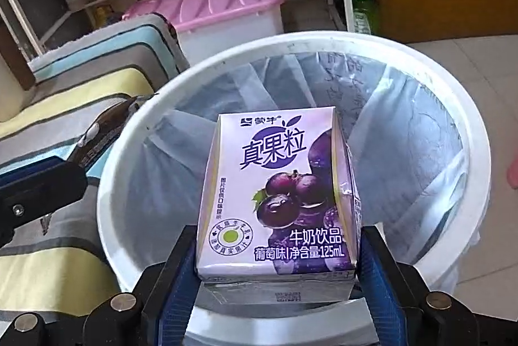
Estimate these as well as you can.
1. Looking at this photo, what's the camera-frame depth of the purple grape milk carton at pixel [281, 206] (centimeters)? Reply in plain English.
The distance between the lens and the purple grape milk carton at pixel [281, 206] is 11.3 centimeters.
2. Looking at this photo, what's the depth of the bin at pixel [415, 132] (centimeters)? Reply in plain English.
The distance between the lens and the bin at pixel [415, 132] is 24.8 centimeters.
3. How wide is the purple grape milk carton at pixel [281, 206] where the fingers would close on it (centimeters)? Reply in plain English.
The breadth of the purple grape milk carton at pixel [281, 206] is about 5.4 centimeters.
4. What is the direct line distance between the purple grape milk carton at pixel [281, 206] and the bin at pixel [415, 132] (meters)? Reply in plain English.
The real-world distance between the purple grape milk carton at pixel [281, 206] and the bin at pixel [415, 132] is approximately 0.173 meters.
